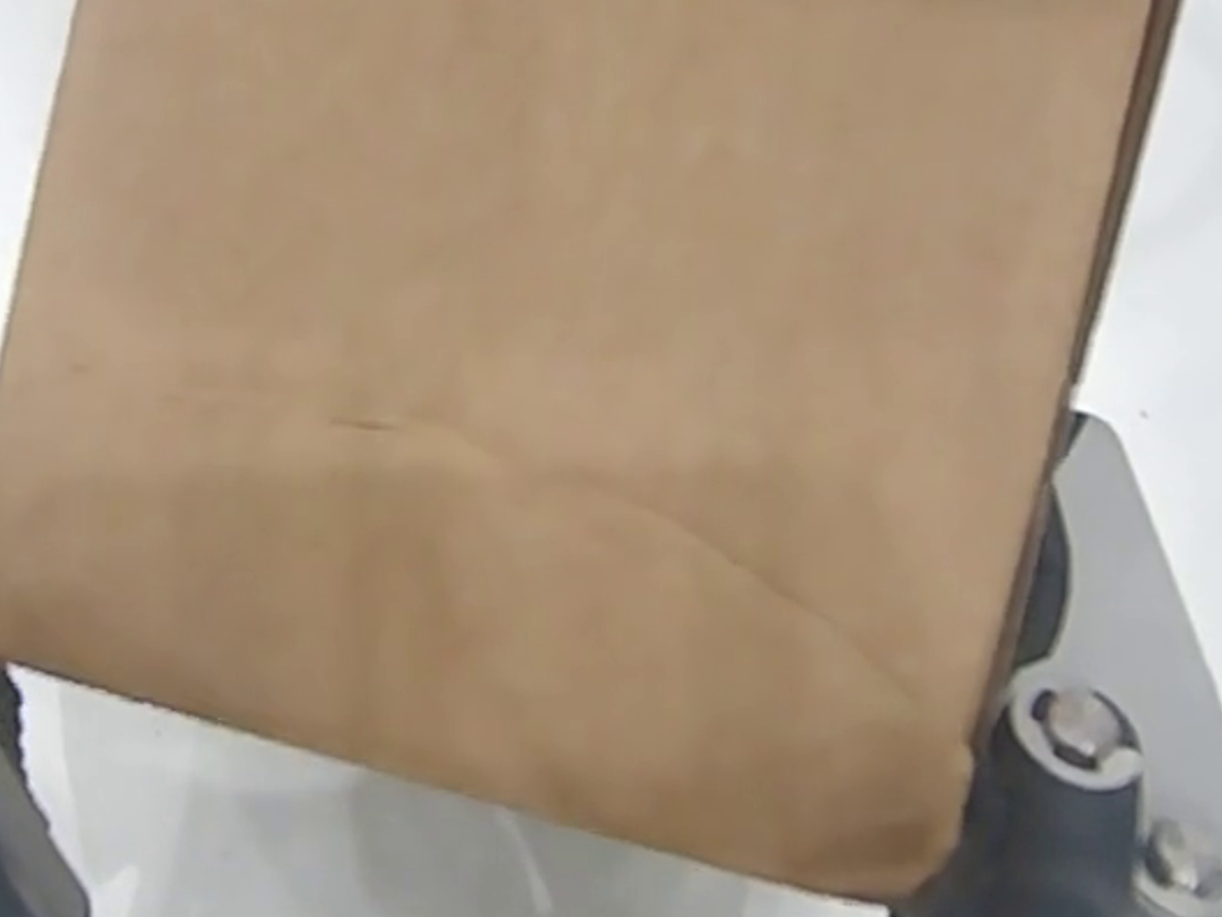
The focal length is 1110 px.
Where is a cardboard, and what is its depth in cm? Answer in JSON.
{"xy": [616, 47], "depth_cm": 8.5}
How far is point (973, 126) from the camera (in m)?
0.08
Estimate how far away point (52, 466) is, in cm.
8.7
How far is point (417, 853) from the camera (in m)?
0.15
